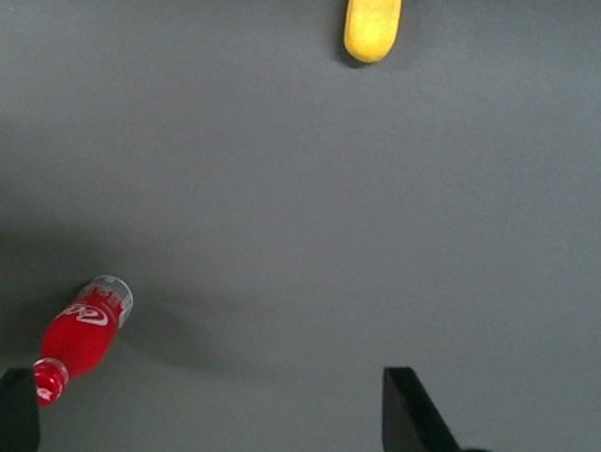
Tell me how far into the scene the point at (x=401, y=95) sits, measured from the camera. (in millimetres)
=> Estimated at 574 mm.
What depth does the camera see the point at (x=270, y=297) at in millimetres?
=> 608 mm from the camera.
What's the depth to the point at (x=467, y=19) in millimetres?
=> About 564 mm.
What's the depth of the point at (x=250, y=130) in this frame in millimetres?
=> About 568 mm.
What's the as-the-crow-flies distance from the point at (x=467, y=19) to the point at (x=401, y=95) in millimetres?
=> Just about 94 mm.
